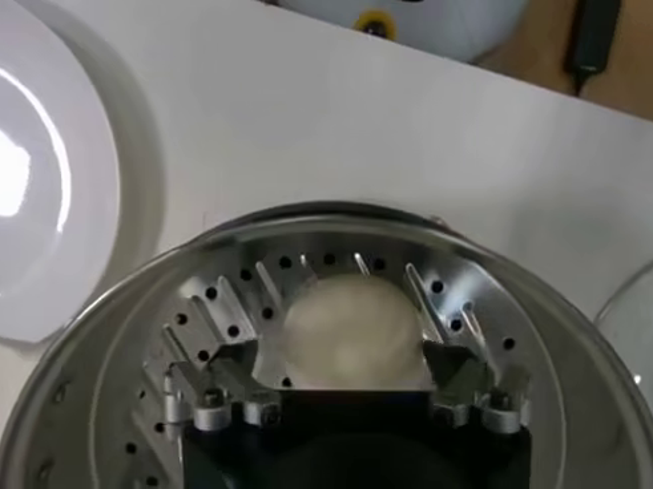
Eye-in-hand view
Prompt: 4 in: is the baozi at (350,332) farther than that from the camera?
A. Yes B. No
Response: A. Yes

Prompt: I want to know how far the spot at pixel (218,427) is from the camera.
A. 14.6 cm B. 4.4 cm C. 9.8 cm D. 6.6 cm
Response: A. 14.6 cm

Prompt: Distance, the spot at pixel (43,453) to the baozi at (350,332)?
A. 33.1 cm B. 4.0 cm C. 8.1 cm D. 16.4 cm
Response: D. 16.4 cm

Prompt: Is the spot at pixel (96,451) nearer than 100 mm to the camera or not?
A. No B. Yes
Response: A. No

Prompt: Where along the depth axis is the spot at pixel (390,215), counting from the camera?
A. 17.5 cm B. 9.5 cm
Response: A. 17.5 cm

